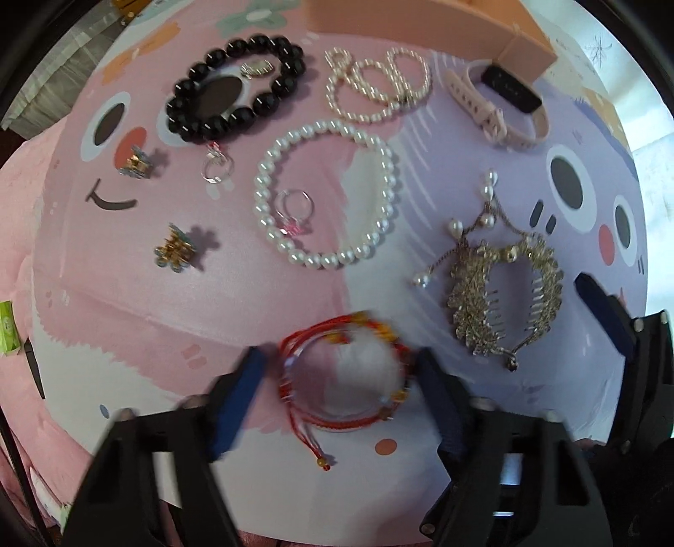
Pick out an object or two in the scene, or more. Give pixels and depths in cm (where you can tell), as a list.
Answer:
- white pearl bracelet (327, 196)
- black bead bracelet (236, 86)
- red cord bracelet (343, 379)
- pink-stone ring (295, 211)
- printed mat (169, 295): 10.3 cm
- pink-strapped watch (501, 101): 9.9 cm

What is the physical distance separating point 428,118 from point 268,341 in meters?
0.127

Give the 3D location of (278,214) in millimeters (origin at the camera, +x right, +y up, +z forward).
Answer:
(-23, 29, 102)

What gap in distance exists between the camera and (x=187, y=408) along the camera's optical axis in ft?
0.216

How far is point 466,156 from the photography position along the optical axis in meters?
0.101

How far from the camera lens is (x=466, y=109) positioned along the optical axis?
0.099 metres

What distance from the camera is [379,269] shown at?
0.337 ft

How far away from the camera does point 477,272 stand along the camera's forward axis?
0.099m

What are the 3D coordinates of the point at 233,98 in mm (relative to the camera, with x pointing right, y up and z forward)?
(-52, 95, 99)

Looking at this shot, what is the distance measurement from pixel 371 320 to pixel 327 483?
0.092 metres

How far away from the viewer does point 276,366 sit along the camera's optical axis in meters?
0.104

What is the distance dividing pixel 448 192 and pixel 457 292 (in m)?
0.044

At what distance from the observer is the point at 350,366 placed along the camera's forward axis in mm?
104

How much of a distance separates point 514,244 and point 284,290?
0.108 m

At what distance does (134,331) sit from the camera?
0.104 meters
